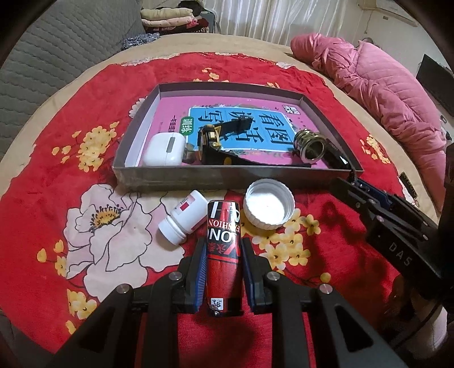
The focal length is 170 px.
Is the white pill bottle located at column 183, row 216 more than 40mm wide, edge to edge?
nope
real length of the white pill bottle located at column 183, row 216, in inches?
approx. 1.9in
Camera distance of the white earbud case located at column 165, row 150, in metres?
approx. 0.172m
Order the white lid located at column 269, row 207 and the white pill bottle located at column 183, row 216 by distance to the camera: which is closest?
the white pill bottle
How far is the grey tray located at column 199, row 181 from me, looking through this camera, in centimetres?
approx. 16.9cm
